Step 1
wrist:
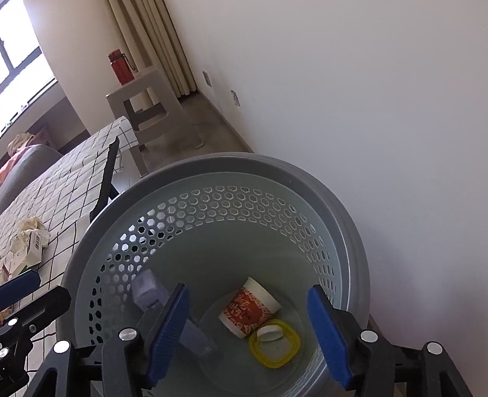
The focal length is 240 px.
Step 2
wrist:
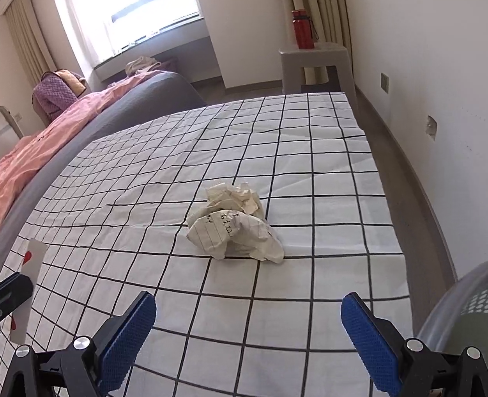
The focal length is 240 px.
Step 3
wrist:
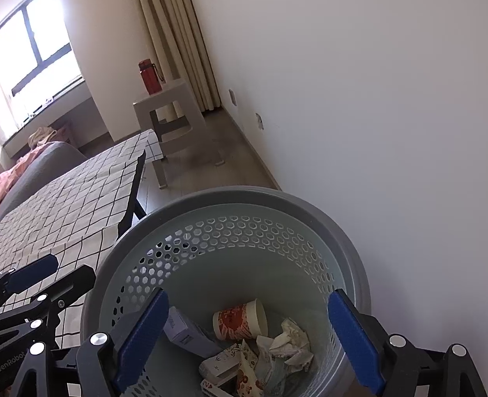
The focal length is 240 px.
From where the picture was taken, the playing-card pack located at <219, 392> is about 0.25 meters away.
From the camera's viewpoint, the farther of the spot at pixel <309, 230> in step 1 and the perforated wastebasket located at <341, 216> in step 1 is the spot at pixel <309, 230> in step 1.
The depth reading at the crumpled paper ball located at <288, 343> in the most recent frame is 0.31 meters.
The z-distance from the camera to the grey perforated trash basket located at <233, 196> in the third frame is 0.27 meters.
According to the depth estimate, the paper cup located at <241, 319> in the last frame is 0.34 meters from the camera.
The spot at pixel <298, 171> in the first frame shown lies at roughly 0.19 meters from the camera.
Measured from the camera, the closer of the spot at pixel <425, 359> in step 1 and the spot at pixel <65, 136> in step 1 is the spot at pixel <425, 359> in step 1.
